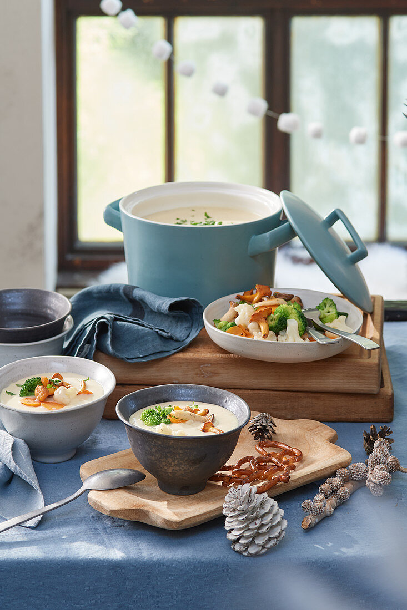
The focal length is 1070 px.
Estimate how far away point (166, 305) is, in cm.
153.4
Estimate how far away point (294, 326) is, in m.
1.428
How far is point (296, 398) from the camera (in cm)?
146.6
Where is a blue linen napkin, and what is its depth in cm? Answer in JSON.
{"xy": [131, 323], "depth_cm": 152.8}
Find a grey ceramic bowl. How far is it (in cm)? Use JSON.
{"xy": [182, 451], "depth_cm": 119.4}
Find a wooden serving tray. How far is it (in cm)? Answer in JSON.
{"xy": [304, 402], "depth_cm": 146.7}
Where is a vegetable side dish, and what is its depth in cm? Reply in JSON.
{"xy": [275, 317], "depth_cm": 143.5}
